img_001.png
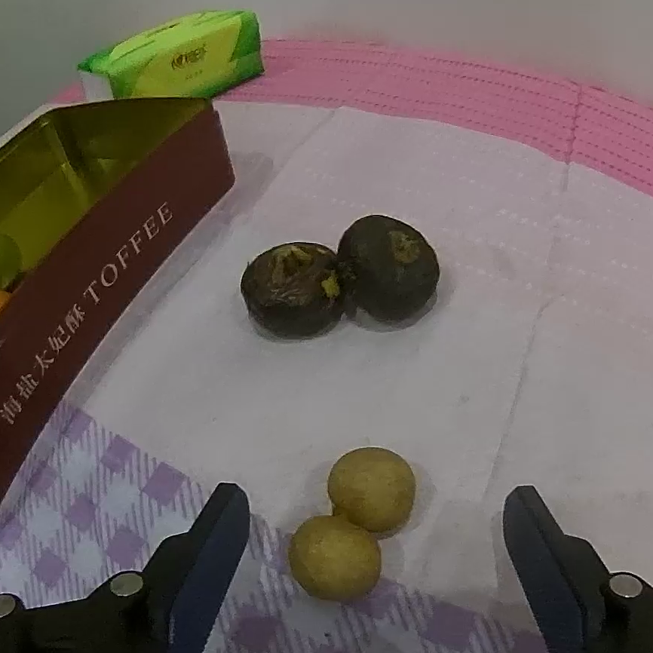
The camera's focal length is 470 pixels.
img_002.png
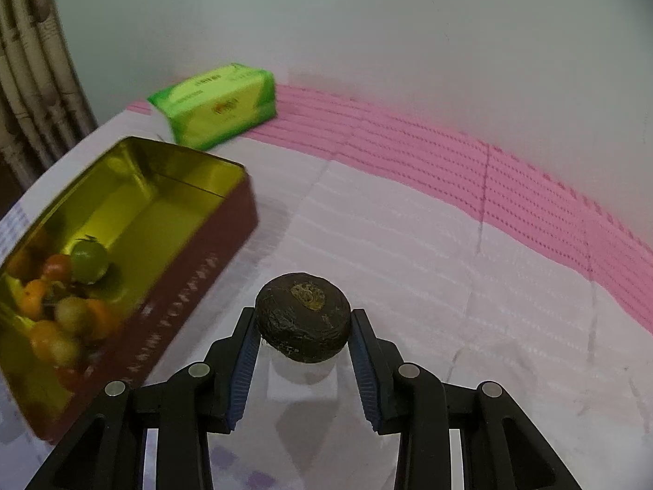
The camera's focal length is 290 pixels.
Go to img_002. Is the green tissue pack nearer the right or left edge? left
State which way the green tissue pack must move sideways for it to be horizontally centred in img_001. right
